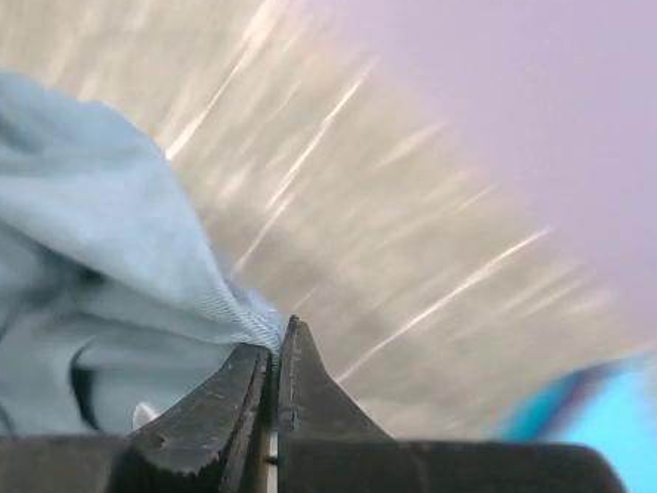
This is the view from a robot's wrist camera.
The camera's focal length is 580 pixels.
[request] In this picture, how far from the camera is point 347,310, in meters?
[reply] Close to 0.538 meters.
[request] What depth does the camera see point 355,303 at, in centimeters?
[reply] 54.4 centimeters or so.
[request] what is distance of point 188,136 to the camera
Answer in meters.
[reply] I'd estimate 0.538 meters.
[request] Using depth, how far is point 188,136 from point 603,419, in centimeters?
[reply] Straight line: 44.9 centimeters.
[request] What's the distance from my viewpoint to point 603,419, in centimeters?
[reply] I'd say 51.0 centimeters.
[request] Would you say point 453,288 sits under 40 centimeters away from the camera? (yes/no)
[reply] no
